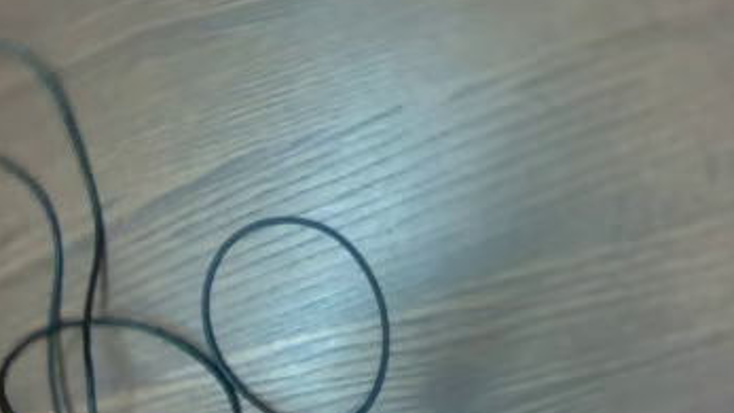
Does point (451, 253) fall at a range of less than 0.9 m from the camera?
Yep
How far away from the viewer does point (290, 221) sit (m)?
0.43 m
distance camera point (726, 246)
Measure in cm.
42 cm
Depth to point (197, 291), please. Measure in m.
0.43 m
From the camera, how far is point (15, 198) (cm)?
45 cm
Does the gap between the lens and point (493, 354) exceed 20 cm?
Yep
